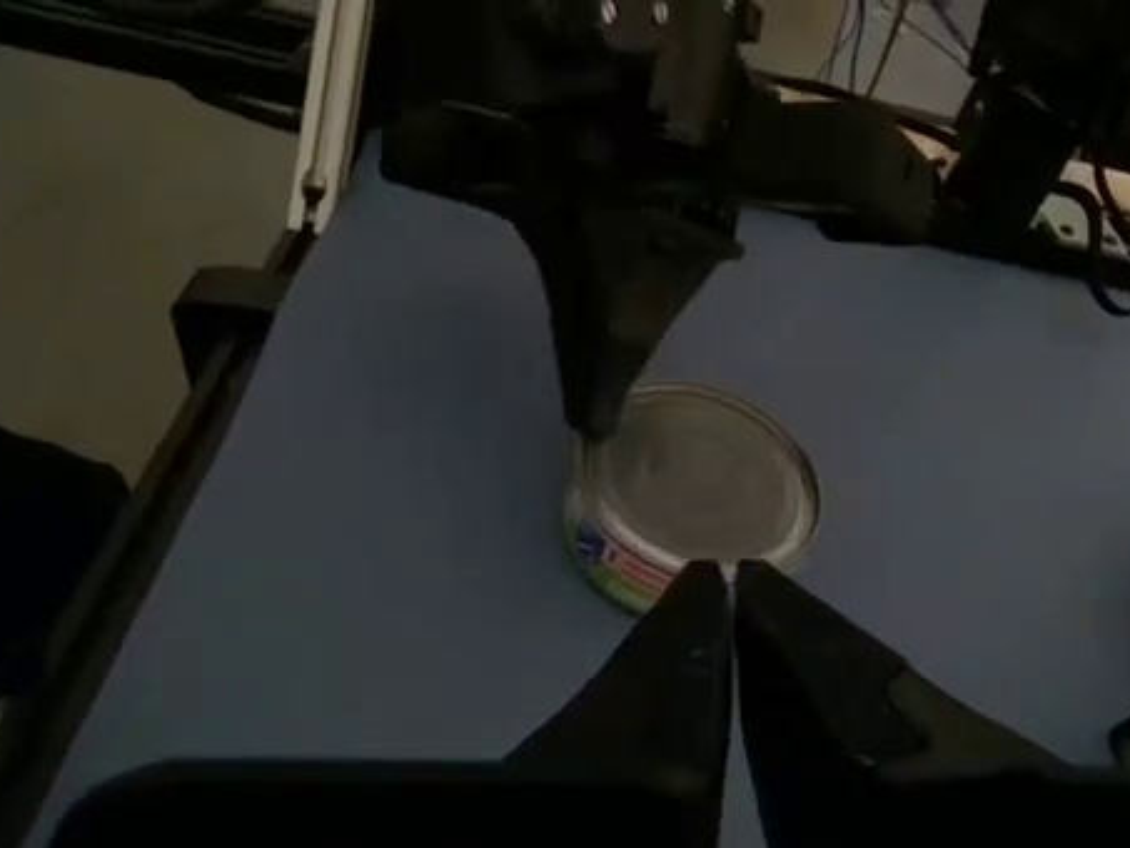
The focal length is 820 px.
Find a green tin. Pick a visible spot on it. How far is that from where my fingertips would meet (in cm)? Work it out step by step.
Where the fingertips would meet: pixel (726, 593), depth ≈ 10.9 cm
Green tin: pixel (692, 487), depth ≈ 27.0 cm
Forward = object depth - fingertip depth = 27.0 - 10.9 = 16.1 cm
Right of the fingertips ≈ 0.4 cm
Down from the fingertips ≈ -0.8 cm
Straight-line distance = √(forward² + right² + down²) = √(16.1² + 0.4² + (-0.8)²) = 16.1 cm
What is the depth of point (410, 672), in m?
0.23
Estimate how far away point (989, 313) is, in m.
0.44
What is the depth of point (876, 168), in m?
0.21
